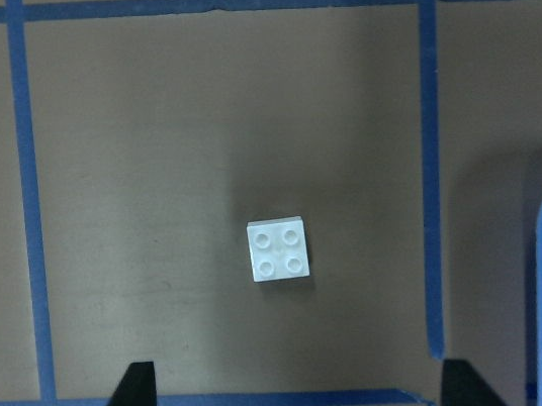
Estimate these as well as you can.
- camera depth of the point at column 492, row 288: 283 mm.
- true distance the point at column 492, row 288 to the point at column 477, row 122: 99 mm.
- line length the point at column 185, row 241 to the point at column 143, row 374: 153 mm.
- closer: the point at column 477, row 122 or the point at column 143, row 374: The point at column 143, row 374.
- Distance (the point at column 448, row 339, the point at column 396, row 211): 85 mm.
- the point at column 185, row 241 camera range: 284 mm.
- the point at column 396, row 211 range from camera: 281 mm.
